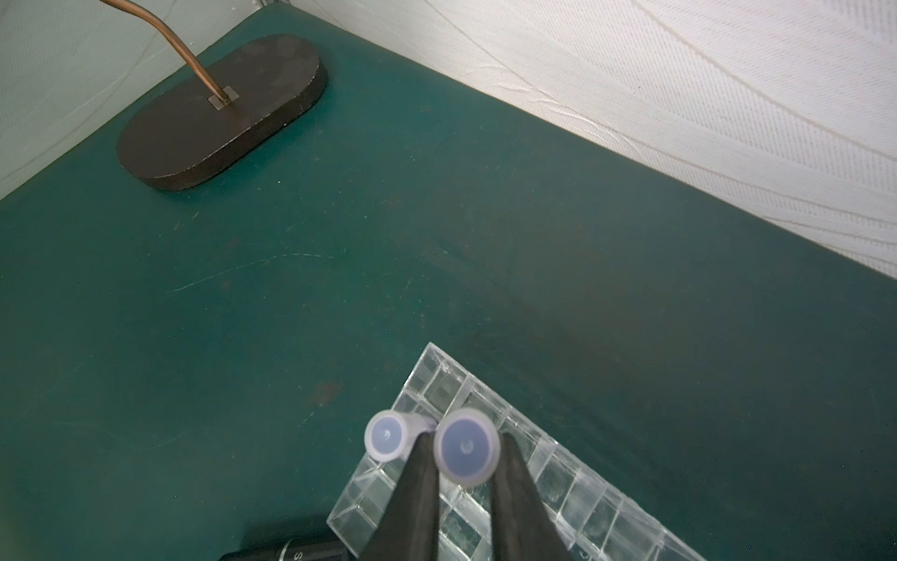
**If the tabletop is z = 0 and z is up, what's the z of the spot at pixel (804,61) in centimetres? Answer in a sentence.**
The spot at pixel (804,61) is 8.6 cm above the tabletop.

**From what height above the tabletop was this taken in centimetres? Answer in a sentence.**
The camera is 22.9 cm above the tabletop.

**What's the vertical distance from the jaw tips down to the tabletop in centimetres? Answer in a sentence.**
The tool tip's height over the tabletop is 12.1 cm.

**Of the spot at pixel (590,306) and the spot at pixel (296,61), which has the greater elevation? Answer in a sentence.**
Of the spot at pixel (590,306) and the spot at pixel (296,61), the spot at pixel (296,61) is higher.

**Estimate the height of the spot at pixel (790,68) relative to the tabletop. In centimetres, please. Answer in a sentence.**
The spot at pixel (790,68) is 8.1 cm above the tabletop.

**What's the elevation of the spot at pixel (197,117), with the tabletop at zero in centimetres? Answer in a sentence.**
The spot at pixel (197,117) is 2.1 cm above the tabletop.

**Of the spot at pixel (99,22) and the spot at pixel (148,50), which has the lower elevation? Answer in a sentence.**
The one that's lower is the spot at pixel (148,50).

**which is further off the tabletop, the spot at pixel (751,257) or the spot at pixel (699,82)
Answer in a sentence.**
The one that's higher is the spot at pixel (699,82).

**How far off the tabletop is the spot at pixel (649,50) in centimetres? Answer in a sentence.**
Relative to the tabletop, the height of the spot at pixel (649,50) is 6.6 cm.

